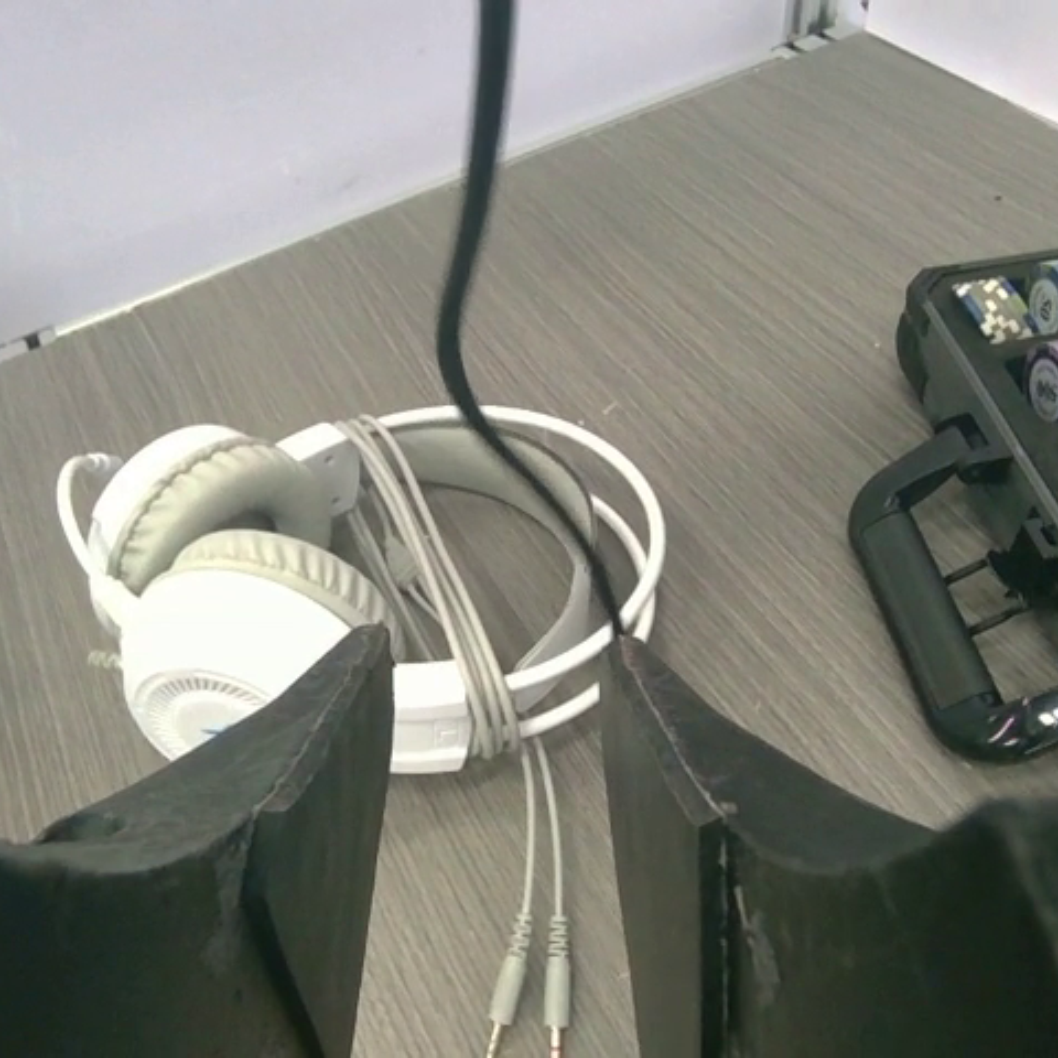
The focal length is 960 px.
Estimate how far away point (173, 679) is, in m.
0.318
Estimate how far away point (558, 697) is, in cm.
38.7
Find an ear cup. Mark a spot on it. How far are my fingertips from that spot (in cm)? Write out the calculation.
Where the fingertips would meet: pixel (491, 656), depth ~ 14.9 cm
Ear cup: pixel (232, 483), depth ~ 35.6 cm
Forward = object depth - fingertip depth = 35.6 - 14.9 = 20.7 cm
Right of the fingertips ~ -10.1 cm
Down from the fingertips ~ -3.9 cm
Distance = sqrt(forward**2 + right**2 + down**2) = sqrt(20.7**2 + (-10.1)**2 + (-3.9)**2) = 23.4 cm
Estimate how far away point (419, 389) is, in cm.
51.5
